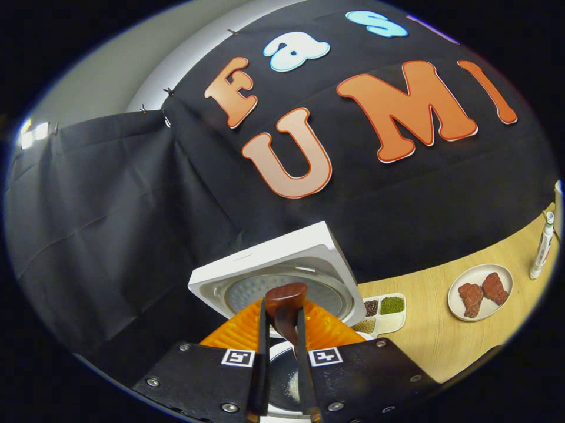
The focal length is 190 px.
Distance of the point at column 412, row 147 from the lens? Roughly is fine. -> 430 mm
Distance of the point at column 233, row 153 from the lens? Roughly is fine. -> 780 mm
Distance of the point at column 153, row 303 from the lens? Roughly is fine. -> 465 mm
Distance of the point at column 250, row 282 from the lens? Roughly is fine. -> 228 mm
Distance of the point at column 272, row 130 from the lens? Roughly is fine. -> 637 mm
